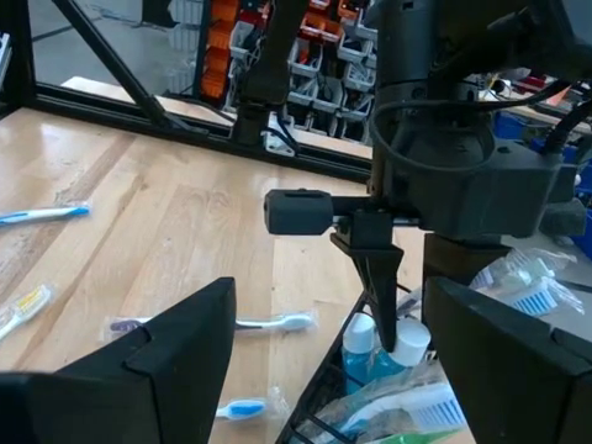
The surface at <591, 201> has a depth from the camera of 291 cm.
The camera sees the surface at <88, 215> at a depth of 46 cm.
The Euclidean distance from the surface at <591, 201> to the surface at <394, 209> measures 343 cm.
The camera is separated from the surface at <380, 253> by 22 cm.
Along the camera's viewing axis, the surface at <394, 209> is 22 cm out.
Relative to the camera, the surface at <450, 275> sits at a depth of 24 cm.
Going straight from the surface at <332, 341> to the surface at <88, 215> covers 31 cm.
